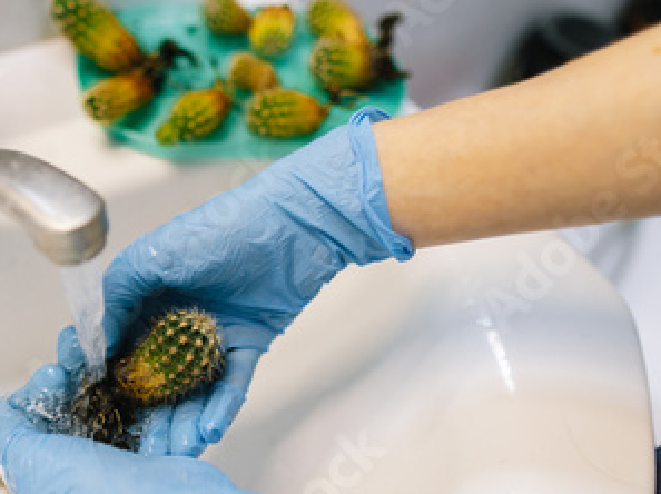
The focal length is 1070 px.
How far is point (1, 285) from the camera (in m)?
0.61
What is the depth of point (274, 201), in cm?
54.6
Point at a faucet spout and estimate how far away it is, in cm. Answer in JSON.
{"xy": [12, 194], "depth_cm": 43.7}
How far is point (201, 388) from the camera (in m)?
0.54
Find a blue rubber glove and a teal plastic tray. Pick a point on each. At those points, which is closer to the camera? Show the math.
Blue rubber glove: pixel (252, 265), depth ≈ 55.7 cm
Teal plastic tray: pixel (205, 76), depth ≈ 66.4 cm
Compare the depths: 55.7 < 66.4
Closer: blue rubber glove
